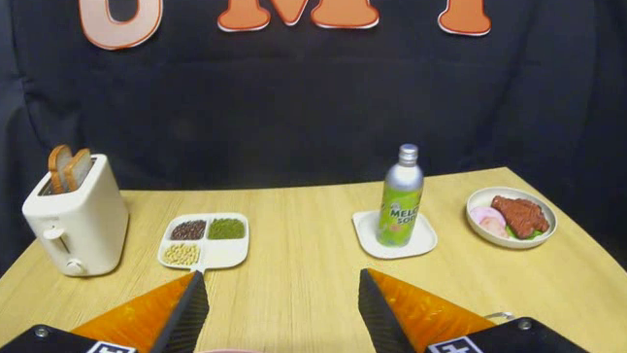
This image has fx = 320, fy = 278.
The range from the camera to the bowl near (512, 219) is 53 centimeters.
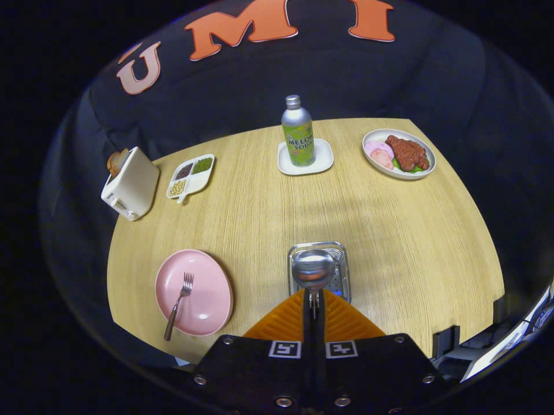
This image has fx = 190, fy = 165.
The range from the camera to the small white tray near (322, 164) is 44 centimeters.
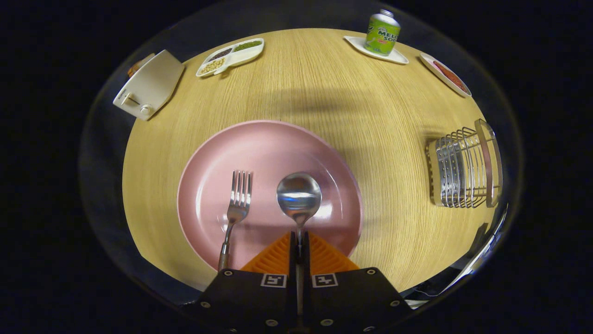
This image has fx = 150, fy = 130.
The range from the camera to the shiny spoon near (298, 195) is 14 centimeters.
